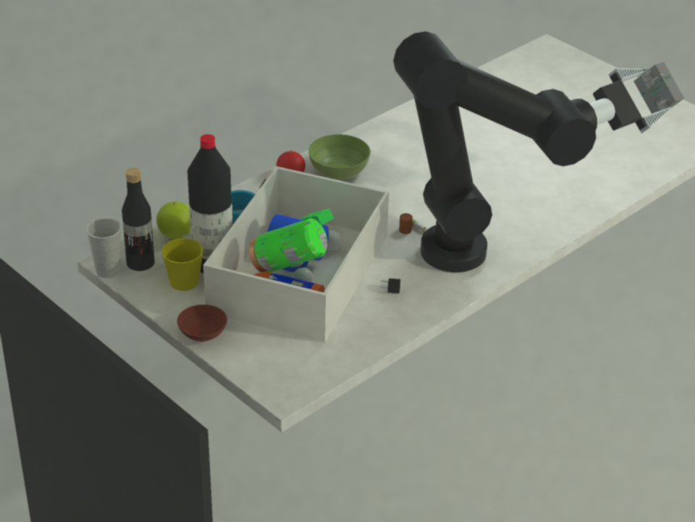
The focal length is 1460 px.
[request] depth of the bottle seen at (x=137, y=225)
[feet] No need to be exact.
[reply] 10 feet
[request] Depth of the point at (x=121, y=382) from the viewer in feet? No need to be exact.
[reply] 9 feet
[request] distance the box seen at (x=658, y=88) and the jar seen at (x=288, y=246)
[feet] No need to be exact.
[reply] 3 feet
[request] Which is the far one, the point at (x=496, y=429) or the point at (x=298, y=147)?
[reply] the point at (x=298, y=147)
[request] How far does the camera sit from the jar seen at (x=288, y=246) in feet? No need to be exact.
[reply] 10 feet
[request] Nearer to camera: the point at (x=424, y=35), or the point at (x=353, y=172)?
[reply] the point at (x=424, y=35)
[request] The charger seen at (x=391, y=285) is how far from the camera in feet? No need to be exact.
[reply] 10 feet
